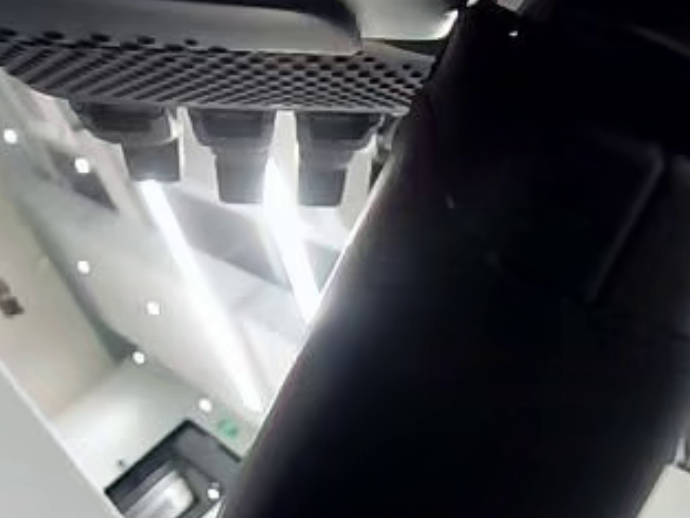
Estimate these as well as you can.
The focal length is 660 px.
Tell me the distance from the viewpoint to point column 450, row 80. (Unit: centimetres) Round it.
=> 5
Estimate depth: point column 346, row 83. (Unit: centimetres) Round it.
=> 9
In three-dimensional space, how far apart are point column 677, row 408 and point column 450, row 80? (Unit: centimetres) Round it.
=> 3
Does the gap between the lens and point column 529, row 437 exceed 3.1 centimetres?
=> yes
